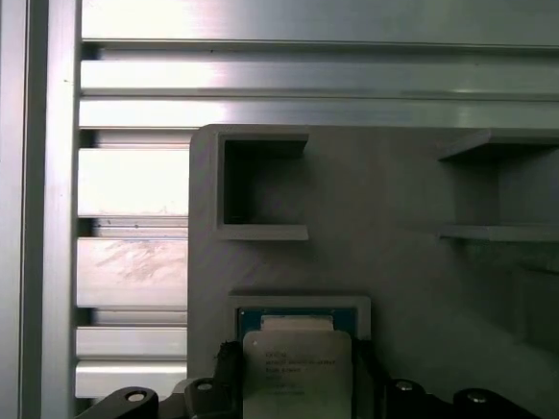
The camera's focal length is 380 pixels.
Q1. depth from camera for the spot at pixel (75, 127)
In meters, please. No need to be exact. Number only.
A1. 0.17

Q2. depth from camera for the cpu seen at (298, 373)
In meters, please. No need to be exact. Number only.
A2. 0.15

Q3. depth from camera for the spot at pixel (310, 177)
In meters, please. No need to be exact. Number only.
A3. 0.17

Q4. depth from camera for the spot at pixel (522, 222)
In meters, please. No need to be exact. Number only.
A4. 0.15

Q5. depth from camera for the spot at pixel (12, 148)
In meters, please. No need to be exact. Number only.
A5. 0.17

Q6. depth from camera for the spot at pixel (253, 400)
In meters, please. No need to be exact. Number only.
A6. 0.15

